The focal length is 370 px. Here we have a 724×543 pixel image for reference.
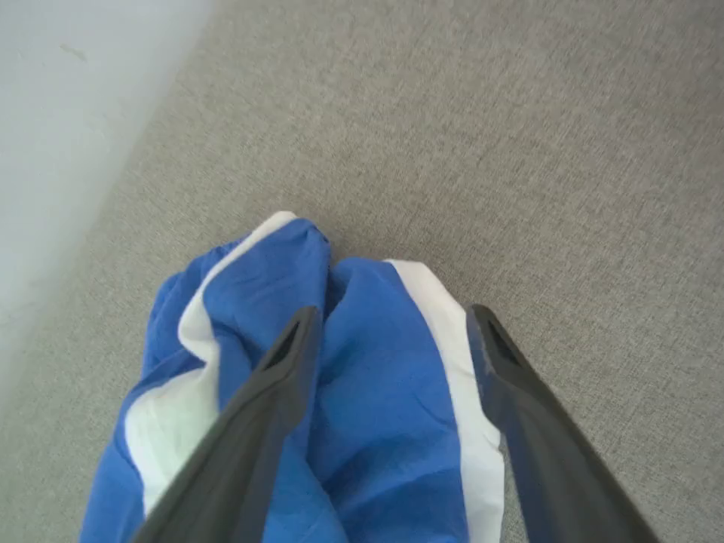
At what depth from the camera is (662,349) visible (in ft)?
0.495

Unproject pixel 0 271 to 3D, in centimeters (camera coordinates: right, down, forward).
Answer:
(-30.5, 0.0, 33.5)

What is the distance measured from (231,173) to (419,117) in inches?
4.70

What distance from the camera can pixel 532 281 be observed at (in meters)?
0.167

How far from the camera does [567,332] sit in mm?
162

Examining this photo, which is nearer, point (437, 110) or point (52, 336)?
point (437, 110)

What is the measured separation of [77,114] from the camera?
1.015 ft

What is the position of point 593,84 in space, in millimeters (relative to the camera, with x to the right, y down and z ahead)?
(113, -92, 164)

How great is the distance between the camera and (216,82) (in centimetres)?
24.4

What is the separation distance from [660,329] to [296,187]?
0.649 feet

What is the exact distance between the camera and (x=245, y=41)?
0.238m

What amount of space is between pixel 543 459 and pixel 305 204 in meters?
0.177

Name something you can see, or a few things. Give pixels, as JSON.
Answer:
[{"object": "bunched garment", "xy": [379, 392]}]

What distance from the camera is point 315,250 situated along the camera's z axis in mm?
166

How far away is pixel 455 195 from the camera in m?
0.181

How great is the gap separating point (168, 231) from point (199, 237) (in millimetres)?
27

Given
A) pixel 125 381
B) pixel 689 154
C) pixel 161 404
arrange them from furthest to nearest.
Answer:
1. pixel 125 381
2. pixel 689 154
3. pixel 161 404

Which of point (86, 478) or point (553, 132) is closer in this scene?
point (553, 132)
